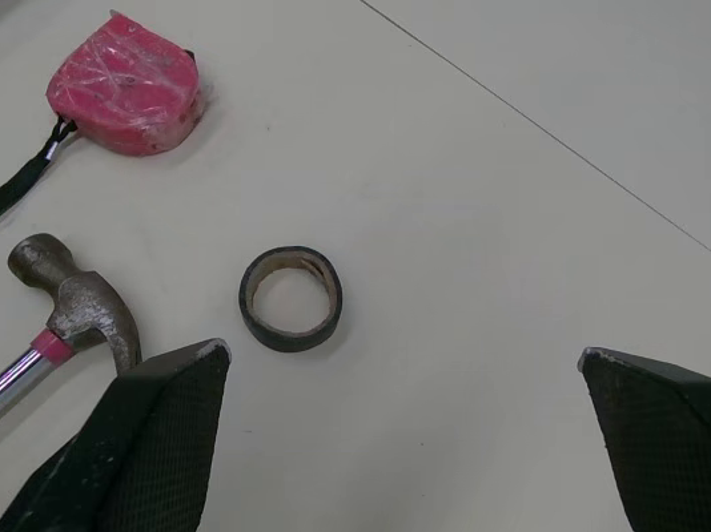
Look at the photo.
### For this image, determine the depth of the hammer at x=92, y=315.
around 18.7 cm

### What would you say the width of the black tape roll at x=281, y=258 is?
around 3.9 cm

### What distance separates the black tape roll at x=281, y=258 from the hammer at x=92, y=315?
around 7.3 cm

